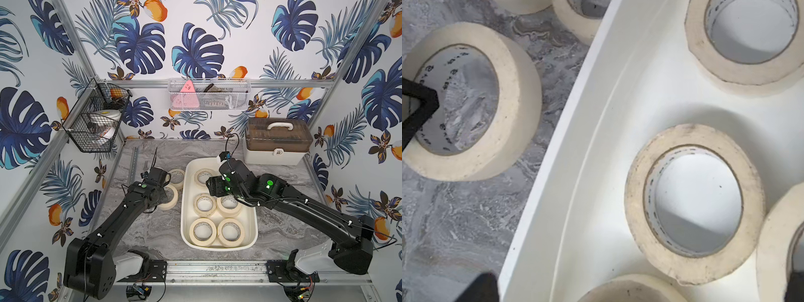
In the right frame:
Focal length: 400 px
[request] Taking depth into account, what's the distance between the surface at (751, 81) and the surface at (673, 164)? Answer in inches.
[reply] 3.9
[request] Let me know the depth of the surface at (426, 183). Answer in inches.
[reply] 18.2
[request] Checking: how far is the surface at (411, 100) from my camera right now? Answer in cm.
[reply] 32.8
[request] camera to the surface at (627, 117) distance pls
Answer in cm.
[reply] 39.2
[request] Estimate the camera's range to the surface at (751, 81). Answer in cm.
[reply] 32.2
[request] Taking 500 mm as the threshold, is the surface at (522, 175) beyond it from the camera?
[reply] No.
